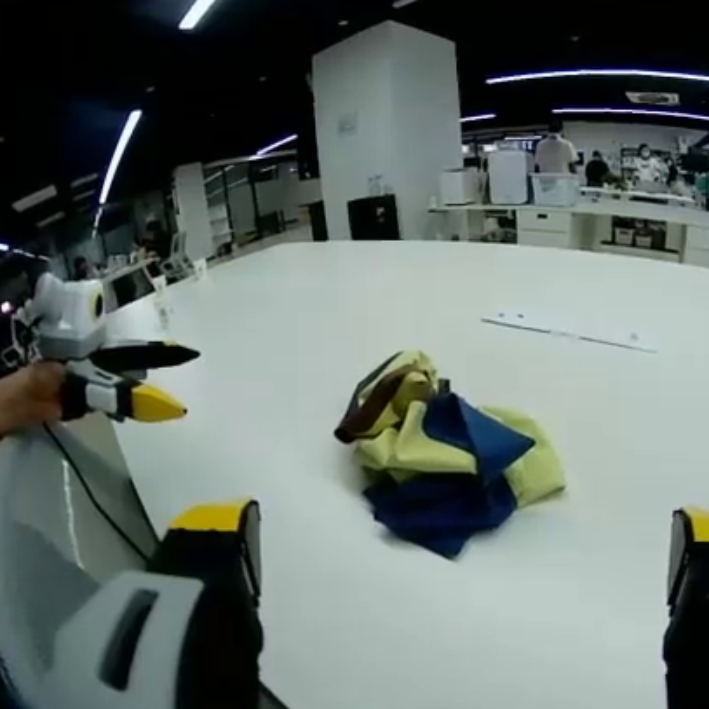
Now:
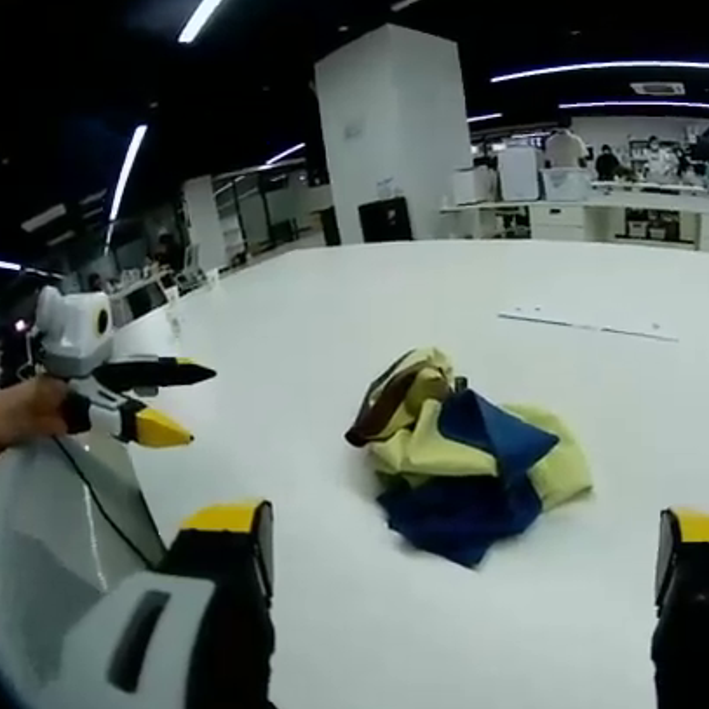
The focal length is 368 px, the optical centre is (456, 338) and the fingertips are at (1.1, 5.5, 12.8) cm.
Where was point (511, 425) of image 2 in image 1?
[490, 427]
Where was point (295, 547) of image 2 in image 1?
[284, 538]
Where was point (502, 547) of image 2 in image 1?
[479, 540]
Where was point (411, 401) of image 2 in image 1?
[398, 402]
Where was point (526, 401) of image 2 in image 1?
[505, 405]
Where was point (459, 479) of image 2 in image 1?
[441, 476]
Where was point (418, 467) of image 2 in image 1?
[404, 464]
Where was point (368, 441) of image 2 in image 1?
[356, 438]
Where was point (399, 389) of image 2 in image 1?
[387, 390]
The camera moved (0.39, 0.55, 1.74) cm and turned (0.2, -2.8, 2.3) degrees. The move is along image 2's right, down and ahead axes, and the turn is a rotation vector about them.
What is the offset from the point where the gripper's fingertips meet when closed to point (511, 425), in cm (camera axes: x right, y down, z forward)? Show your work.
In image 1: (490, 427)
Lens distortion: small
Without the rotation = (490, 427) rotated by (-0.2, 2.8, -2.3) degrees = (512, 427)
Shift in y = 427 - 425 = 2 px, too small to triangulate
Depth ≈ 25.5 cm
Right of the camera = (x - centre x) × depth / focal length = (511 - 456) × 25.5 / 368 = 3.8 cm
Down from the camera = (y - centre y) × depth / focal length = (425 - 338) × 25.5 / 368 = 6.0 cm
From the fingertips = (right, down, depth) - fingertips = (3.8, 6.0, 25.5) - (1.1, 5.5, 12.8) = (2.7, 0.5, 12.7) cm
Would closing now pinch that exact spot? no
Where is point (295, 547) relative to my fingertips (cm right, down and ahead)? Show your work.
In image 1: (284, 538)
Lens distortion: too large to triangulate
Depth ≈ 23.8 cm
Right of the camera ≈ -12.9 cm
Down from the camera ≈ 16.6 cm
From the fingertips = (right, down, depth) - fingertips = (-12.9, 16.6, 23.8) - (1.1, 5.5, 12.8) = (-14.0, 11.1, 11.0) cm
Would closing now pinch that exact spot? no
